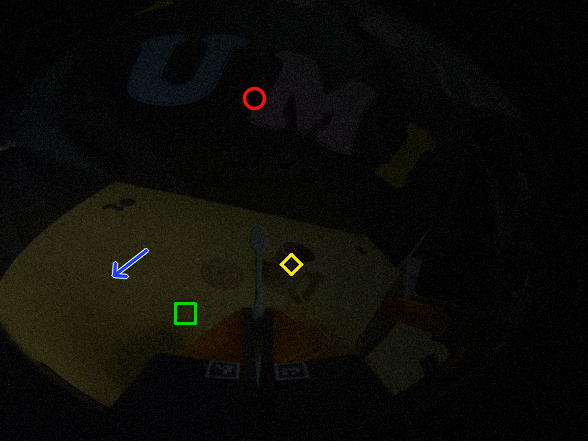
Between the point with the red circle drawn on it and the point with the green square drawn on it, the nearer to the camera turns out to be the point with the green square drawn on it.
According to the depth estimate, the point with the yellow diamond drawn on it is 35.0 cm from the camera.
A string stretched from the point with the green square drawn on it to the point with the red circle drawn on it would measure 59.4 cm.
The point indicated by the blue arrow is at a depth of 22.7 cm.
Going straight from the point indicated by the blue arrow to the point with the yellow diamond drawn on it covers 33.7 cm.
